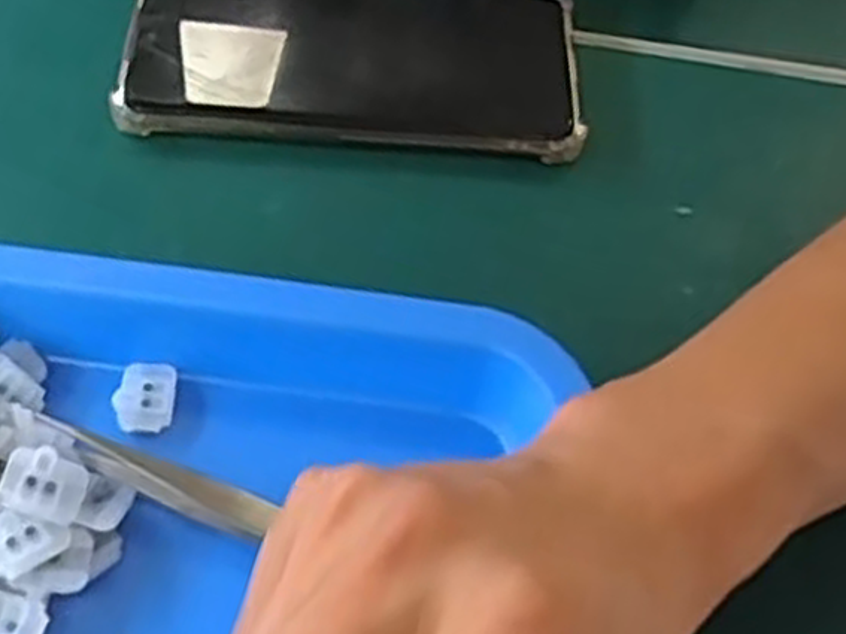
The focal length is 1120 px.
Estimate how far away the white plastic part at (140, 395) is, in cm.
33.1
